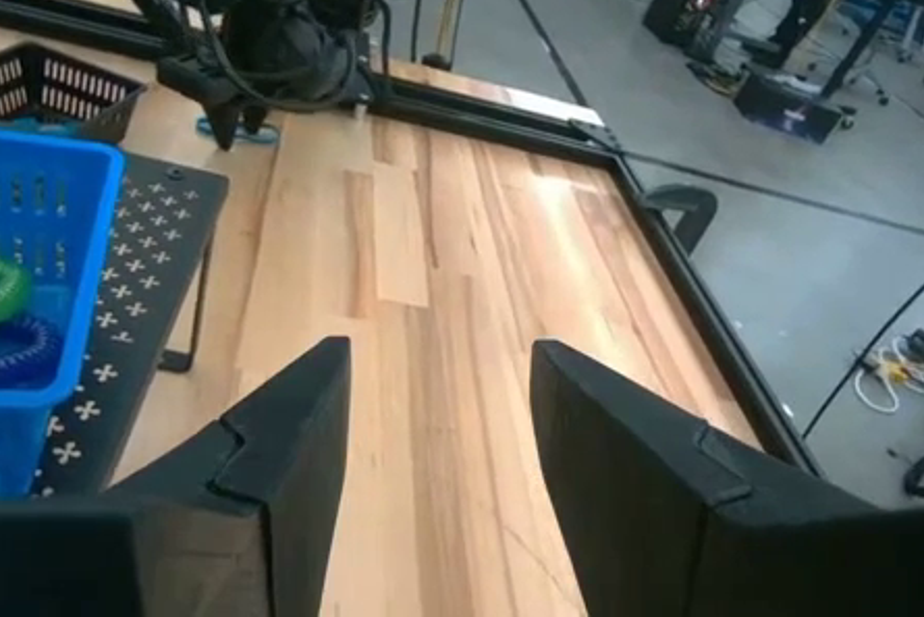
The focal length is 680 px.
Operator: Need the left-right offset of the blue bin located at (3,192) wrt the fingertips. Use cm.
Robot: 14 centimeters to the left or so.
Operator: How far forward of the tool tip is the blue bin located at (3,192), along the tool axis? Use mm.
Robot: 125 millimeters or so.
